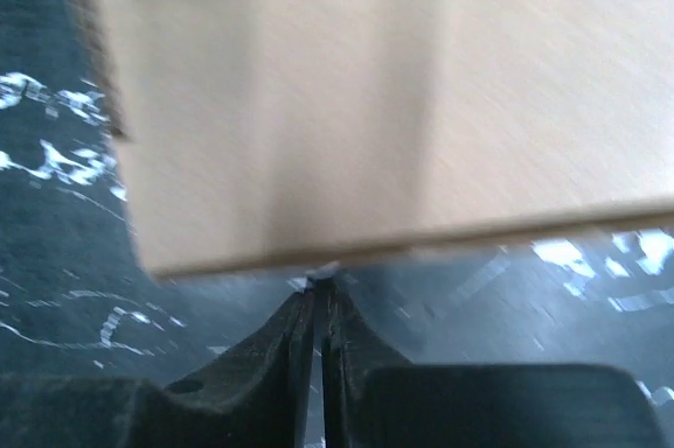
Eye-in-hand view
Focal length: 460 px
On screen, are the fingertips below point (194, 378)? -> no
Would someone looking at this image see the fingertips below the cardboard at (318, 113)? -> yes
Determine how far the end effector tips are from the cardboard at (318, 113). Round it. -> 3 in
